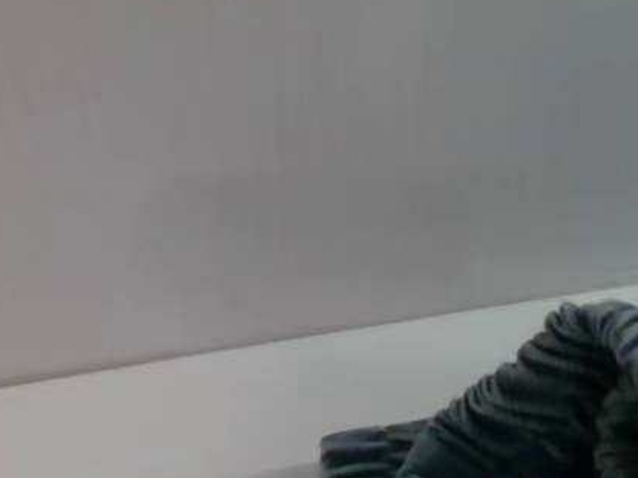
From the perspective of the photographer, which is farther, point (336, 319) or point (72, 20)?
point (336, 319)

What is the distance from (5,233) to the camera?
25.6 centimetres

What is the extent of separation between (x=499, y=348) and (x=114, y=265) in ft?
0.410

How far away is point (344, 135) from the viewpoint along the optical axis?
0.839 ft

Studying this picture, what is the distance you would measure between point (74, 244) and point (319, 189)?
7.0 cm

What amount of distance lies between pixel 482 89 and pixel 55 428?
0.161m

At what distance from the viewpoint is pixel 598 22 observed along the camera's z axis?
247mm

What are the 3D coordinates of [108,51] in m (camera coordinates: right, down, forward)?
(-0.051, -0.045, 0.226)

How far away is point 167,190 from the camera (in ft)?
0.843

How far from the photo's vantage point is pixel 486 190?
28.0 centimetres

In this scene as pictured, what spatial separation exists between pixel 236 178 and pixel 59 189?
47mm

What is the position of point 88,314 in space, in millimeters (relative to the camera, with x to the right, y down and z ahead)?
(-69, 23, 282)

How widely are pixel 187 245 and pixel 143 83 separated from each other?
0.056 meters

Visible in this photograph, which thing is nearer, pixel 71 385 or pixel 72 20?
pixel 72 20

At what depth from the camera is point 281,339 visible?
30.7 cm

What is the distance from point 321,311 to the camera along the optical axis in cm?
30.1

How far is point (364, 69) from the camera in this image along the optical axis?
24.3 centimetres

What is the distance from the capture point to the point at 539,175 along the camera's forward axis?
280 mm

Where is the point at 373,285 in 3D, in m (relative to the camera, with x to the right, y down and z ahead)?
(0.017, 0.015, 0.298)

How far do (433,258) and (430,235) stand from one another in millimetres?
10
